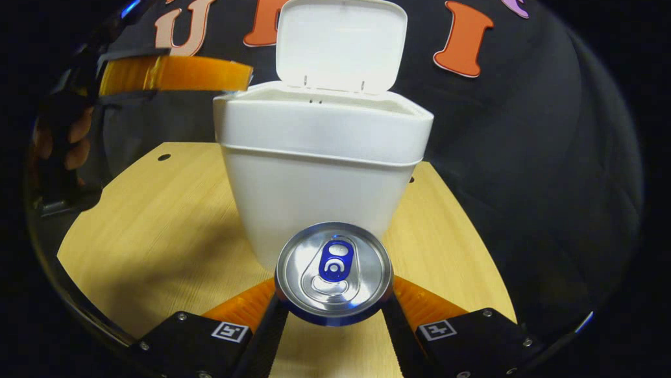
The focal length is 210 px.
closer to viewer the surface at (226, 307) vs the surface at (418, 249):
surface at (226, 307)
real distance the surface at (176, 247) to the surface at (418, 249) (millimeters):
399
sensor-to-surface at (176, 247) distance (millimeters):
245
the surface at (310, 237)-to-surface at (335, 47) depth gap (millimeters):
117
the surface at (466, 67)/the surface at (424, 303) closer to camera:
surface at (424, 303)
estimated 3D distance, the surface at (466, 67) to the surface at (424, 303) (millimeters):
518
